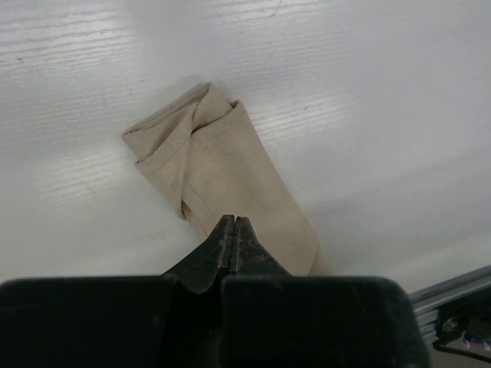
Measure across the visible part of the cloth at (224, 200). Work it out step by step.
Real size ≈ 8.0 cm
Edge pixels: (188, 221), (276, 172)
Size in pixels = √((276 - 188)² + (221 - 172)²) = 101 px
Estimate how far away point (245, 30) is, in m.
0.199
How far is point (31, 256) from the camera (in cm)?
22.9
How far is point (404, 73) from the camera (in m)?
0.245
